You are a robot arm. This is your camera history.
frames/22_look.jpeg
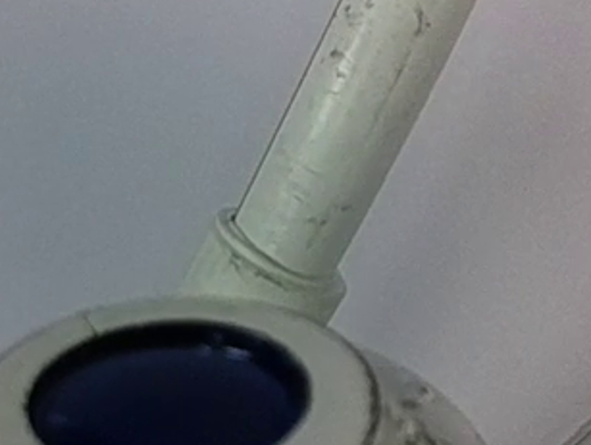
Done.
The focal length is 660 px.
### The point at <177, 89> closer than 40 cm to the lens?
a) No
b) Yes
a

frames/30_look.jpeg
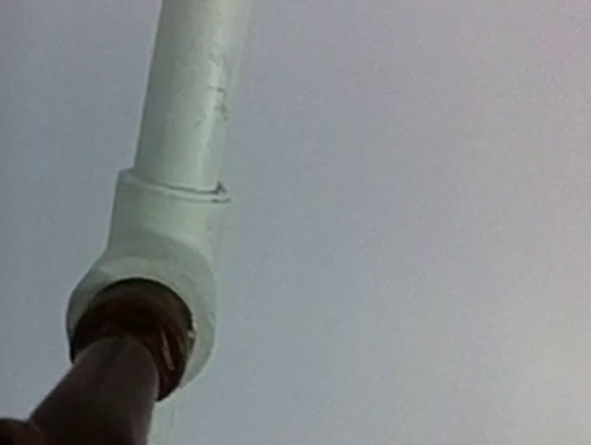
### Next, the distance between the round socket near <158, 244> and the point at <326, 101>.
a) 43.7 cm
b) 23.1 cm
a

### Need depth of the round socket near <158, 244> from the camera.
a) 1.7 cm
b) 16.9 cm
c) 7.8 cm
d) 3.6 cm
b

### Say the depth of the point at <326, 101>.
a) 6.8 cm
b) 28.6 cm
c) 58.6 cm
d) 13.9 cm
c

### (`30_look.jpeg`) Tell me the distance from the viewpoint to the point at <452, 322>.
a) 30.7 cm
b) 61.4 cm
b

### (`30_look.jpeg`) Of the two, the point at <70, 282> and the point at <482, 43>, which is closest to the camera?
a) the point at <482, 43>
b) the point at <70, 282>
b

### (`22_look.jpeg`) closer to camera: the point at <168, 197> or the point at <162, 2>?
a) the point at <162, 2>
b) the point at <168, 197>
a

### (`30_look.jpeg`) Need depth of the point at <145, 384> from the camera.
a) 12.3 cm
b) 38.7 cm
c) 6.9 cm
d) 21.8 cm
a

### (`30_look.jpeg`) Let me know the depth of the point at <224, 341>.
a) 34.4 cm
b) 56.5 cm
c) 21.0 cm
b

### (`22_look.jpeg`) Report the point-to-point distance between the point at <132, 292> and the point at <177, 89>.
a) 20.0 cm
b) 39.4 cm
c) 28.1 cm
a

